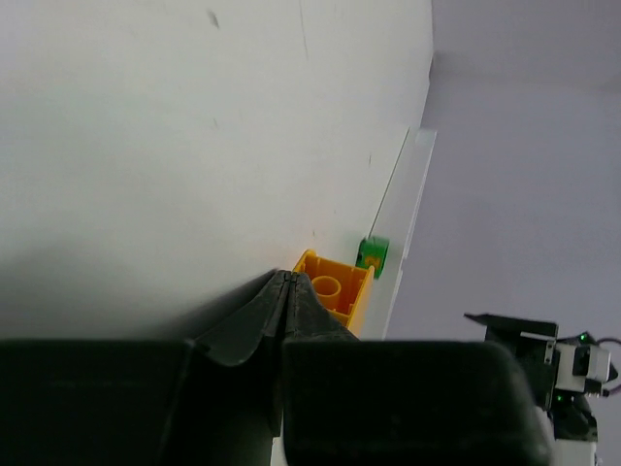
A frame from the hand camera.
### the depth at the spot at (571, 340)? No need to be exact.
0.56m

### the depth at the spot at (326, 128)? No need to be exact.
0.17m

### the depth at the spot at (384, 234)? No need to be exact.
0.41m

### the depth at the spot at (287, 49)? No need to be exact.
0.11m

### the depth at the spot at (494, 323)? No need to be exact.
0.58m

### the depth at the spot at (552, 330)? No need to be exact.
0.55m

### From where this photo was taken, how far away is the spot at (553, 287)? No need to be exact.
0.86m

### Now find how far the spot at (552, 330) is from the spot at (494, 323). No need to be exact.
0.08m

